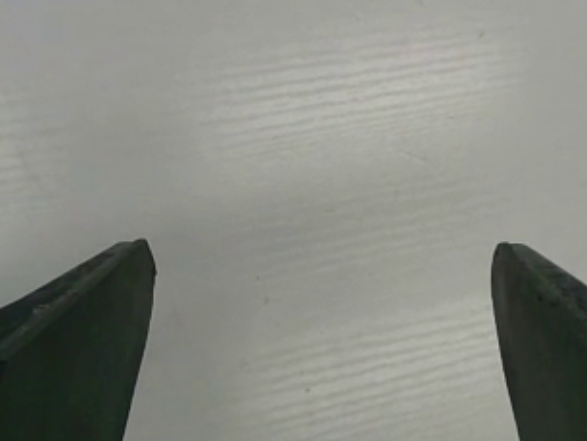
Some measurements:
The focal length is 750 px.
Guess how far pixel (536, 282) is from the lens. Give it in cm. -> 11.9 cm
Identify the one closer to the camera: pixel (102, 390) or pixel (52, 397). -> pixel (52, 397)
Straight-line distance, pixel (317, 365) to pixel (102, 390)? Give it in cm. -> 14.8 cm
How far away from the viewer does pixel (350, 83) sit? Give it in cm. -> 26.9 cm
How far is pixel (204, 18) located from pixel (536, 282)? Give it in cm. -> 17.1 cm
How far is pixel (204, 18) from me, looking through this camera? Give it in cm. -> 25.4 cm
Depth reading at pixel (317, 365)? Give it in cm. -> 26.6 cm
